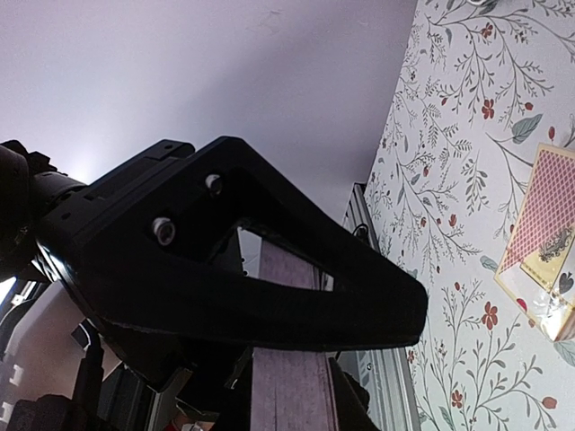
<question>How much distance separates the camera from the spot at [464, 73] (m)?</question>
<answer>0.239</answer>
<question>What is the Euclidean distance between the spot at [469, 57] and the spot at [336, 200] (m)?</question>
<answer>0.418</answer>
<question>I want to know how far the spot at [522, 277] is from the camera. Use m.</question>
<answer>0.137</answer>
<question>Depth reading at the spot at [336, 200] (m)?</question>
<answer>0.622</answer>
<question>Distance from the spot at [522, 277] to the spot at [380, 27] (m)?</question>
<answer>0.438</answer>
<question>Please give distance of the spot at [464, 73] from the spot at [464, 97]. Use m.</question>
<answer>0.026</answer>
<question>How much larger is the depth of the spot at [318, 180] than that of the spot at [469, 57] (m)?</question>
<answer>0.367</answer>
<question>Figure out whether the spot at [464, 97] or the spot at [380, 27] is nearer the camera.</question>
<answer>spot at [464, 97]</answer>
